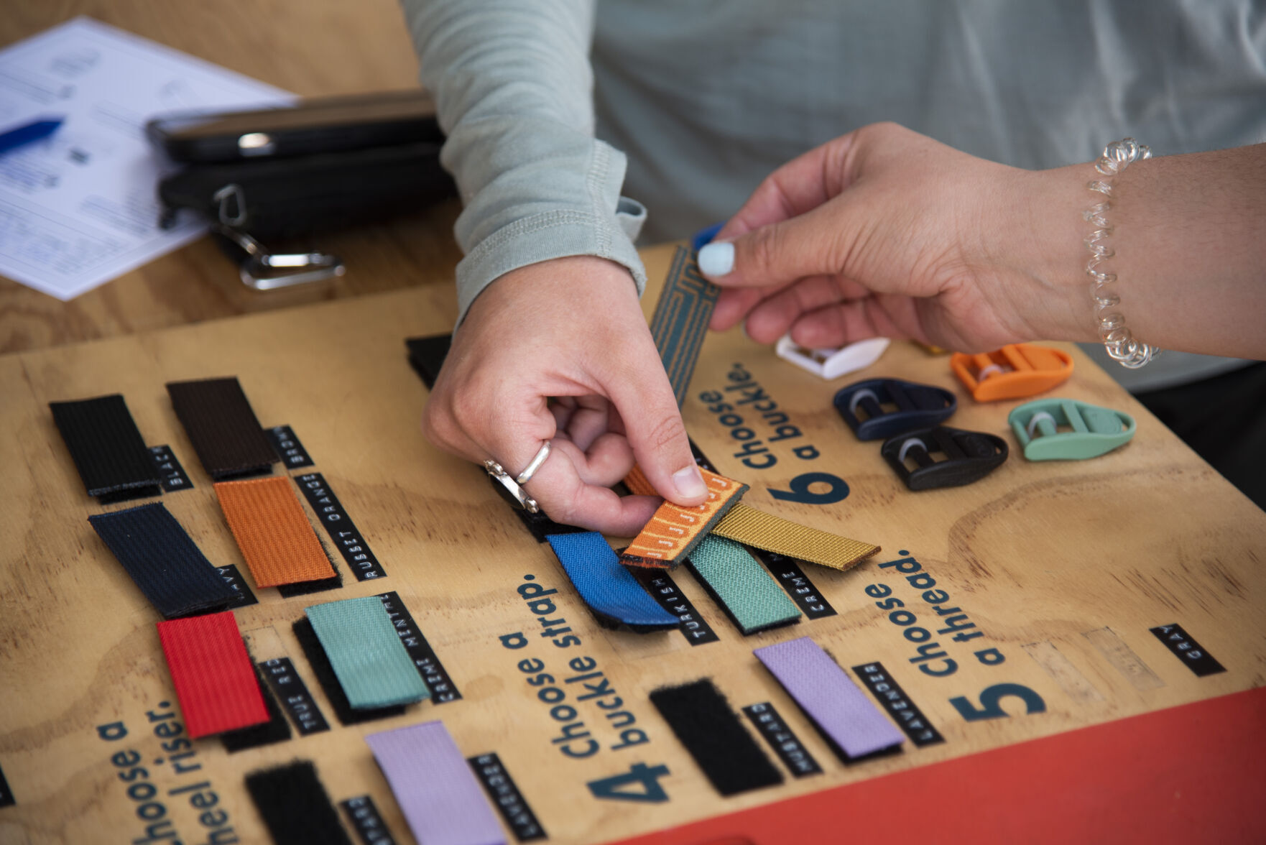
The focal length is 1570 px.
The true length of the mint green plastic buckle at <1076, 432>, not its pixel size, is 38 mm.
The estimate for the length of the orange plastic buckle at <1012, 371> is 38 mm.
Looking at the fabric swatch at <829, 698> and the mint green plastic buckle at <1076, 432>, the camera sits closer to the fabric swatch.
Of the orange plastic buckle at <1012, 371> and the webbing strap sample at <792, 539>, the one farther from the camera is the orange plastic buckle.
